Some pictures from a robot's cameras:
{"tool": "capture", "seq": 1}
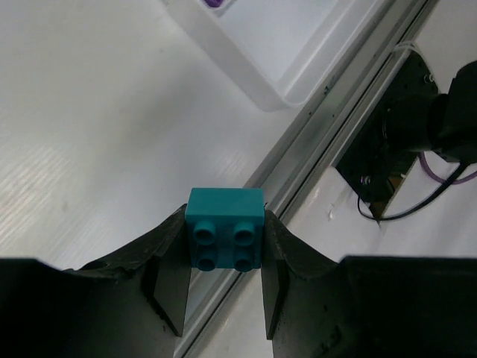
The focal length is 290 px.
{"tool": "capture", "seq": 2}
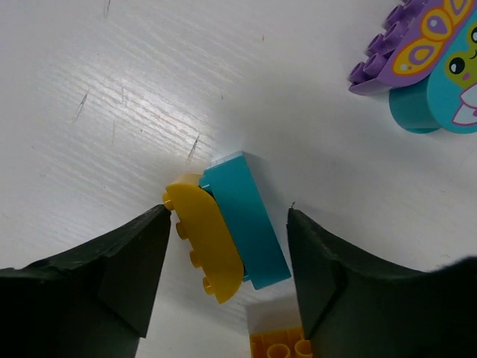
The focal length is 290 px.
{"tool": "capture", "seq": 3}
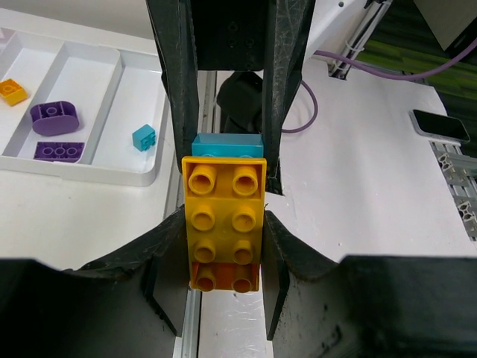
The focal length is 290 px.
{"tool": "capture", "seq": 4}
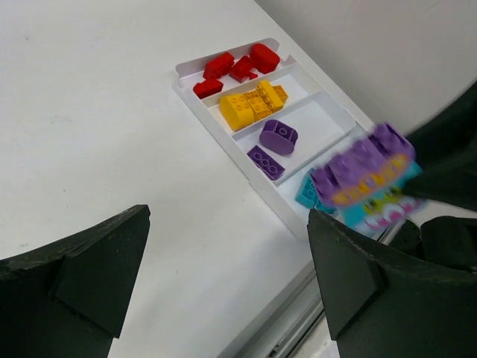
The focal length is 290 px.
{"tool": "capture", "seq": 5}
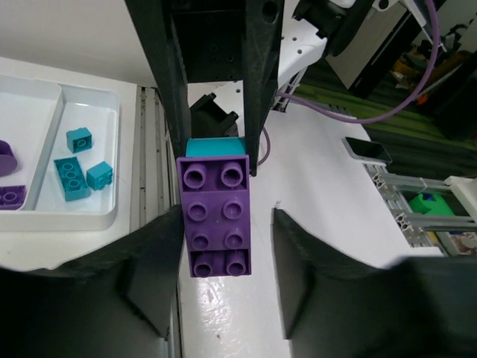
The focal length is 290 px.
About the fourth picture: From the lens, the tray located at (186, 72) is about 53 cm away.
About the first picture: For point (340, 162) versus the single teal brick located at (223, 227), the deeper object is point (340, 162).
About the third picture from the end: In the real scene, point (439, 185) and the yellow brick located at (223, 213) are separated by 65 cm, point to point.
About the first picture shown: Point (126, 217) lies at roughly 24 cm from the camera.
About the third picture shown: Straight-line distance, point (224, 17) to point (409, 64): 284 cm.
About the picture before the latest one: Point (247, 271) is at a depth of 41 cm.
